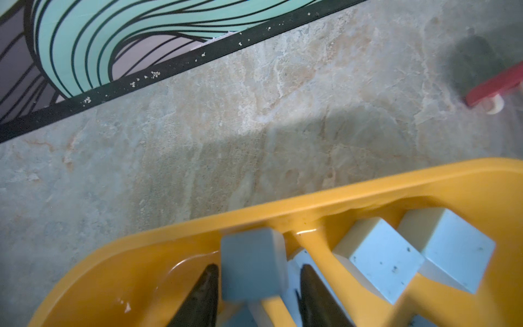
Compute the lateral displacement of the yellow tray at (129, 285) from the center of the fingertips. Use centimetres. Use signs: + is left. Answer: +7.5
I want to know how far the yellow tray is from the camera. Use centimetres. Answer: 10.6
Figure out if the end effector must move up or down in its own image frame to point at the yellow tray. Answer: down
